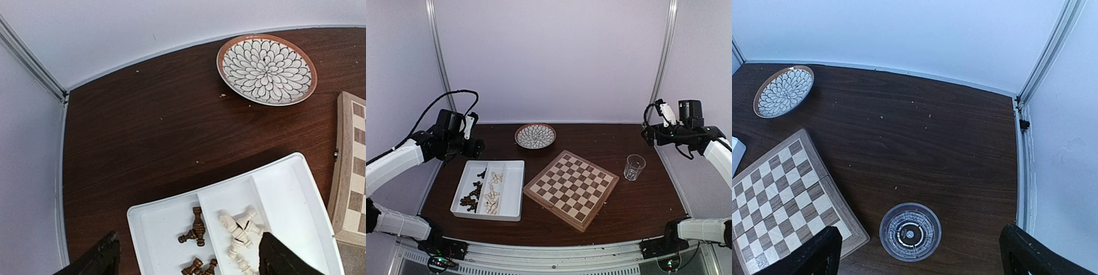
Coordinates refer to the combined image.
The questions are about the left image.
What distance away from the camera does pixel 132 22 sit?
387 mm

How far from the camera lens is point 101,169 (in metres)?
0.34

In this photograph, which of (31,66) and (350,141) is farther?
(31,66)

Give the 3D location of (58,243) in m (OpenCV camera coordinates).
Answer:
(-0.247, 0.205, 0.290)

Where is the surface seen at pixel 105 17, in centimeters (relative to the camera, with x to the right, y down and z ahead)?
(-17.4, -26.7, 35.6)

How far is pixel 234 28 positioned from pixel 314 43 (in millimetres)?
226

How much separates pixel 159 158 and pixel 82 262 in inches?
10.57

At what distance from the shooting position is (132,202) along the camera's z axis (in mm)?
301

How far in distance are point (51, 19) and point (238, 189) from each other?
50.8cm

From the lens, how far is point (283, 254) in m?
0.06

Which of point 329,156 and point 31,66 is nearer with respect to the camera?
point 329,156

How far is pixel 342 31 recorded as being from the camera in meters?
0.42

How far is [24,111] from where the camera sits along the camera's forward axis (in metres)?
0.34

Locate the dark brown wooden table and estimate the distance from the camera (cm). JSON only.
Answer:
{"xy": [143, 132], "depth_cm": 35.7}

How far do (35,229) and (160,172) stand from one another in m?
0.27

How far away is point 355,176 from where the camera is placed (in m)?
0.23

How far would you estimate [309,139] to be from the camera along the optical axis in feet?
0.97

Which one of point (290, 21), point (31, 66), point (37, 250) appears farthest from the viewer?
point (290, 21)
